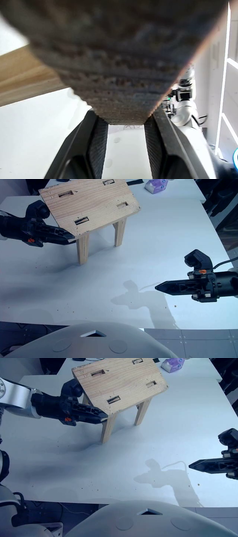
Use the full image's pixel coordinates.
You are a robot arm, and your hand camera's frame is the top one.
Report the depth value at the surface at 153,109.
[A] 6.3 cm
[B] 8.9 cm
A
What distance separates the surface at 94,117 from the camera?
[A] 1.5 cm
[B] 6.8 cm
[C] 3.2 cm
B
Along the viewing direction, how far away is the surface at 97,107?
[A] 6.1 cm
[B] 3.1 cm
A
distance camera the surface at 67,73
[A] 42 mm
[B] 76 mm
A
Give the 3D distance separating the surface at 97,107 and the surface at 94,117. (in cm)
1.1 cm.
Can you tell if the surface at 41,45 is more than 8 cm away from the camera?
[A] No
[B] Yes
A
